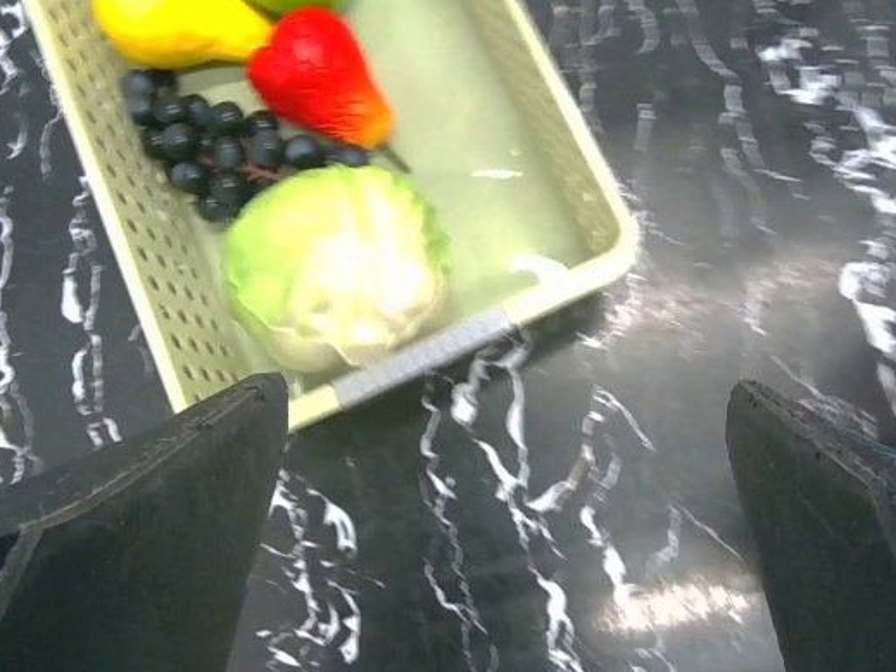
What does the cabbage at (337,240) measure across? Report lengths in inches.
3.7 inches
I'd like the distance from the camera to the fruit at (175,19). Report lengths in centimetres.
37.1 centimetres
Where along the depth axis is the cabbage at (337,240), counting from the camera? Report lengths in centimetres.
30.2 centimetres
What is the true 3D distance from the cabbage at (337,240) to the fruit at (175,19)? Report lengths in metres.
0.168 metres
